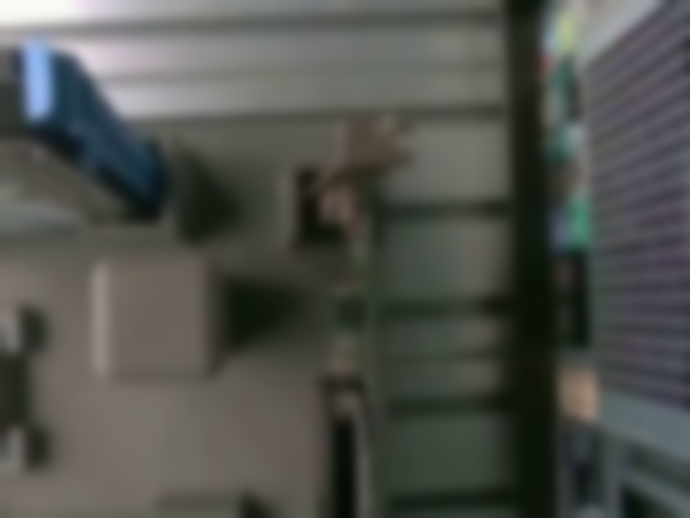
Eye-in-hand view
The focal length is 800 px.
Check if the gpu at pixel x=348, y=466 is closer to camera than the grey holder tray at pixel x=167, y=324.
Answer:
No
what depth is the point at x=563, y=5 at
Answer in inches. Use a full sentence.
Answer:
In this image, the depth of the point at x=563, y=5 is roughly 11.8 inches.
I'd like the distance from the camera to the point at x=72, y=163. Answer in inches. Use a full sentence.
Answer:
Looking through the camera, the point at x=72, y=163 is about 7.6 inches away.
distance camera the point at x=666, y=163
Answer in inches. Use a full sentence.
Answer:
Seen from the camera, the point at x=666, y=163 lies at a depth of 8.7 inches.
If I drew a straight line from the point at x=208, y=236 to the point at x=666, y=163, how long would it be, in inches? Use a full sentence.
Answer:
The direct distance between the point at x=208, y=236 and the point at x=666, y=163 works out to 7.0 inches.
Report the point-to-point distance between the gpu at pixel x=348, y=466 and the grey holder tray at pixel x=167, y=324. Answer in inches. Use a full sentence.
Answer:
Measured point to point, the gpu at pixel x=348, y=466 and the grey holder tray at pixel x=167, y=324 are 3.6 inches apart.
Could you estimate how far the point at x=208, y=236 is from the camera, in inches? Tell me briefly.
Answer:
The depth of the point at x=208, y=236 is 12.8 inches.
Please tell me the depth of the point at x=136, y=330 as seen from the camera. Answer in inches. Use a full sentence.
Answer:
Judging by eye, the point at x=136, y=330 is 7.1 inches from the camera.
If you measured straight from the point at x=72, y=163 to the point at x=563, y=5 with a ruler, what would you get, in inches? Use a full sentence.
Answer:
The distance of the point at x=72, y=163 from the point at x=563, y=5 is about 7.6 inches.
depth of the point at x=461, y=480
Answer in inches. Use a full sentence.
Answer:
From the viewpoint of this photo, the point at x=461, y=480 is 12.9 inches away.
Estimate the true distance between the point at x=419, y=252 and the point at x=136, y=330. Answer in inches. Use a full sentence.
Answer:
The straight-line distance between the point at x=419, y=252 and the point at x=136, y=330 is 6.7 inches.
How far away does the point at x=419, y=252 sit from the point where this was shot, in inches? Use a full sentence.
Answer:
The estimated depth of the point at x=419, y=252 from the camera is 13.1 inches.
